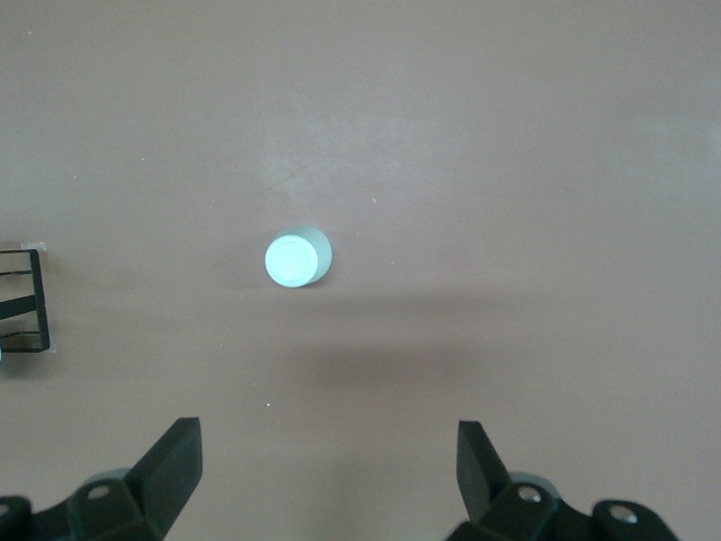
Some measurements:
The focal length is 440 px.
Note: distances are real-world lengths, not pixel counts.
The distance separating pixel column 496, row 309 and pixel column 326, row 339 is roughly 8.7 inches.
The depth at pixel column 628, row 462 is 23.0 inches.
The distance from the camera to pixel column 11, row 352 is 21.8 inches.
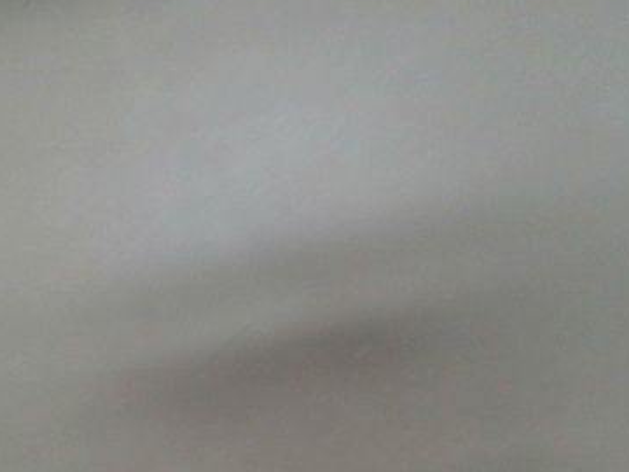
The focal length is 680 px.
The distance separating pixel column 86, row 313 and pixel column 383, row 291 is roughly 9.5 inches.
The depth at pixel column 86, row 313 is 21.0 inches.
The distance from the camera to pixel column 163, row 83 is 20.8 inches.
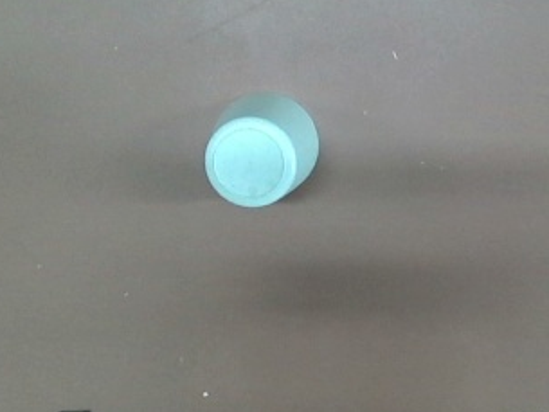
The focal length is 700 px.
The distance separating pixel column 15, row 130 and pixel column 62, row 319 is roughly 5.8 inches.
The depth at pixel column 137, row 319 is 21.8 inches.
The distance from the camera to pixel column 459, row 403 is 21.3 inches.
